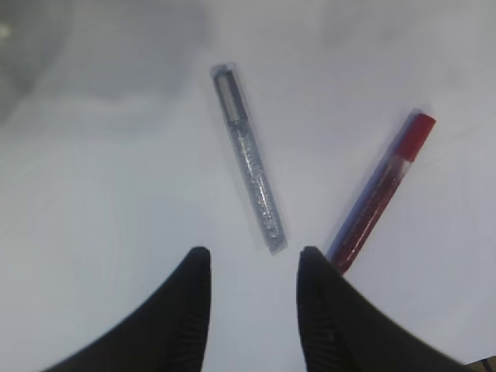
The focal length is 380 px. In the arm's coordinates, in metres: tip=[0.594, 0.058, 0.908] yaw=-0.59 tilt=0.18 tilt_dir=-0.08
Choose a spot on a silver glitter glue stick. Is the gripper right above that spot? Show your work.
Silver glitter glue stick: at (238, 125)
Where the gripper would land: (220, 163)
Gap right in the image ≈ 0.012 m
Gap up in the image ≈ 0.026 m
Image right, in the arm's axes = (cos(yaw), sin(yaw)) = (cos(-0.59), sin(-0.59)) = (0.831, -0.556)
Image up, in the arm's axes = (-sin(yaw), cos(yaw)) = (0.556, 0.831)
Move = gap right × image right + gap up × image up = 0.012 × (0.831, -0.556) + 0.026 × (0.556, 0.831) = (0.024, 0.015) m
Goal = tip + move = (0.594, 0.058) + (0.024, 0.015) = (0.618, 0.073) m
Distance to move = √(0.024² + 0.015²) = 0.028 m
Lined up (within 0.02 m)? 0.028 ≥ 0.02, so no
